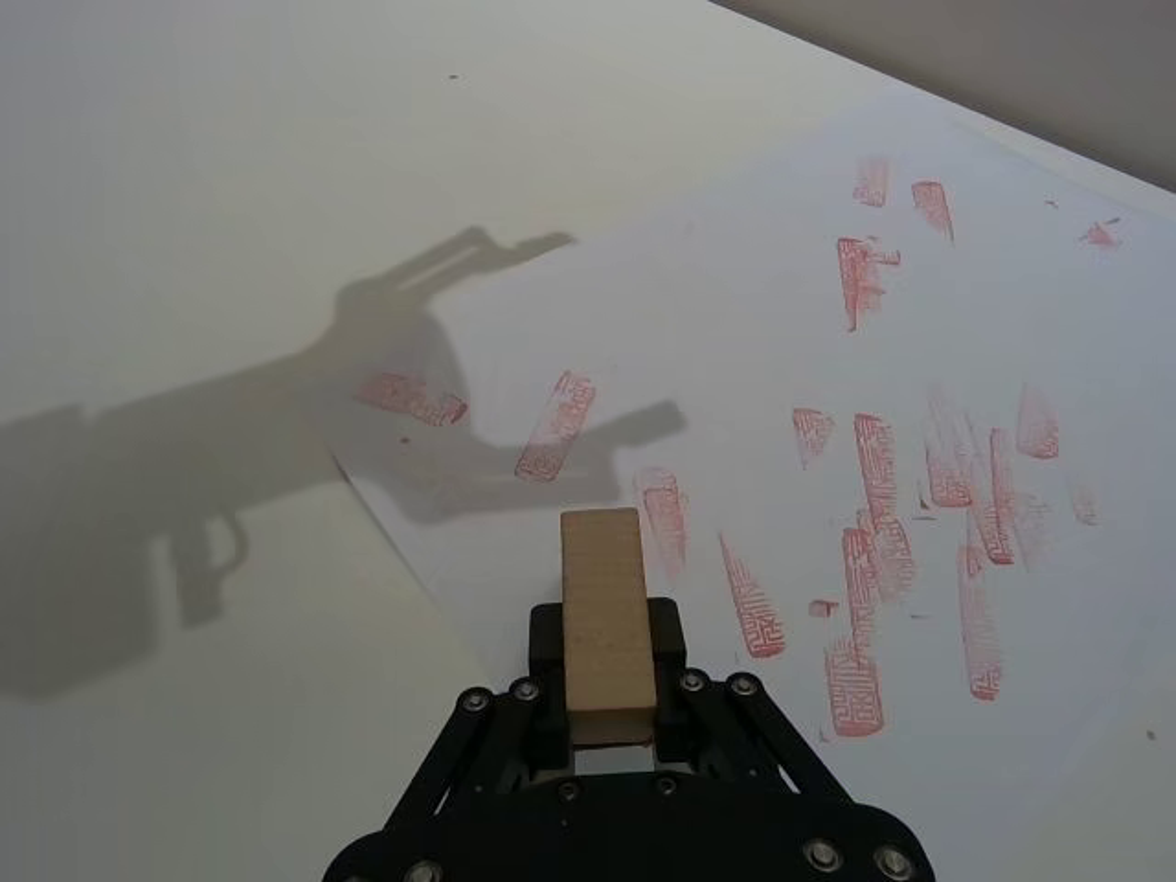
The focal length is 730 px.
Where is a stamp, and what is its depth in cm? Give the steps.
Position in the image: (565, 412)
Edge pixels: (532, 480), (582, 377)
Span in pixels = √((582 − 532)² + (480 − 377)²) = 114 px
Physical span ≈ 3.6 cm
Distance from the camera = focal length × physical span ÷ span in pixels = 730 × 3.6 ÷ 114 = 23.1 cm
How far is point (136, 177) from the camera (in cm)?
27.7
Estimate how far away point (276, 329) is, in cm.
24.0
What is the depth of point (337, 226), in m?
0.255
